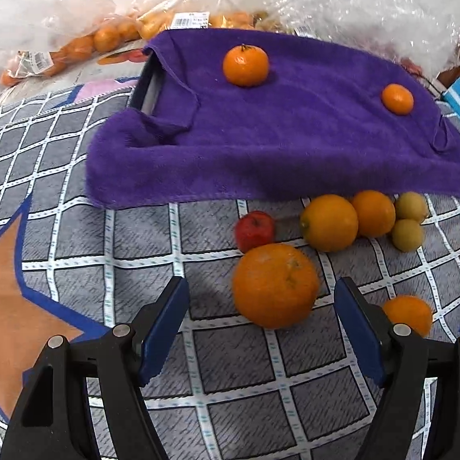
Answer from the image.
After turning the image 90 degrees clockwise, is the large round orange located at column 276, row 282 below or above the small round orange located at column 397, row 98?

above

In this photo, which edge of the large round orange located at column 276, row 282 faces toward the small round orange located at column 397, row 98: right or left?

right

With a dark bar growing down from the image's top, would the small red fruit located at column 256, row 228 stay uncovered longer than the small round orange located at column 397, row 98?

yes

